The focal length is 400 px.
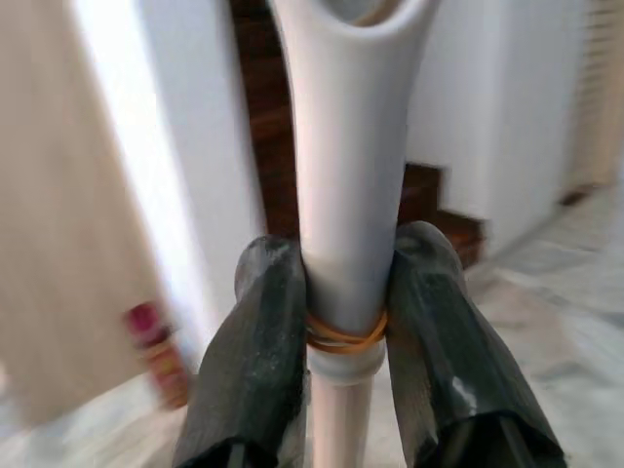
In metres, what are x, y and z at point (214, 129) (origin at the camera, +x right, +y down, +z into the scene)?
(-0.198, -0.204, 0.770)

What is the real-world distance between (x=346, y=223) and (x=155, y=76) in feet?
2.336

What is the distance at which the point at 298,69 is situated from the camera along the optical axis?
6.3 cm

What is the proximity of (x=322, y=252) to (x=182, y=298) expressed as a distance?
2.938ft

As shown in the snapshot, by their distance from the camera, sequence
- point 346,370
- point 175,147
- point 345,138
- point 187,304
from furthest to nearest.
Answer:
point 187,304, point 175,147, point 346,370, point 345,138

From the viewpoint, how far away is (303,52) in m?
0.061

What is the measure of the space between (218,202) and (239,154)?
0.350 feet

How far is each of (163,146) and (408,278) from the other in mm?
757

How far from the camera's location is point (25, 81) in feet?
2.785

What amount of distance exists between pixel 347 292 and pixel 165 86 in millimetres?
715

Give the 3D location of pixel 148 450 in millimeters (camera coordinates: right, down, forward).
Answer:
(-448, 577, 1051)

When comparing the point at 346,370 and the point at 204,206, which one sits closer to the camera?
the point at 346,370

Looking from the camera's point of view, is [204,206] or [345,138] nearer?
[345,138]

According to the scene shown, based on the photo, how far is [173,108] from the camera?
0.708 m

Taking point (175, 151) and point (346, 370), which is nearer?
point (346, 370)

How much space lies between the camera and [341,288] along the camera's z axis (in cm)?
8.2

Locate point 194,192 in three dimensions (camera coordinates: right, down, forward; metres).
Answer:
(-0.239, -0.082, 0.775)

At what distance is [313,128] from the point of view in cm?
6.7

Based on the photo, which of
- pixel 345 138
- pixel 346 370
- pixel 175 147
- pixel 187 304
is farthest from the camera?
pixel 187 304

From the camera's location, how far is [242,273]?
8.7 cm

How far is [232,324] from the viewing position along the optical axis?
70mm

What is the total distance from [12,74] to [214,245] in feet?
1.850

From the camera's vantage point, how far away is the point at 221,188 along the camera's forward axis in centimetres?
80.2
